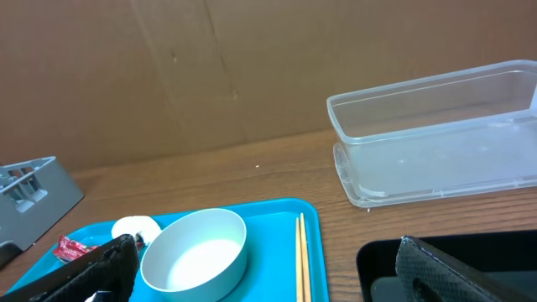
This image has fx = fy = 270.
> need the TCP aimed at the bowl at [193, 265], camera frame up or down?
down
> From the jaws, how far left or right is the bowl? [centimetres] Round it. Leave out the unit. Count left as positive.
9
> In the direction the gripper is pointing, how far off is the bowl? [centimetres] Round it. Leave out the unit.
17
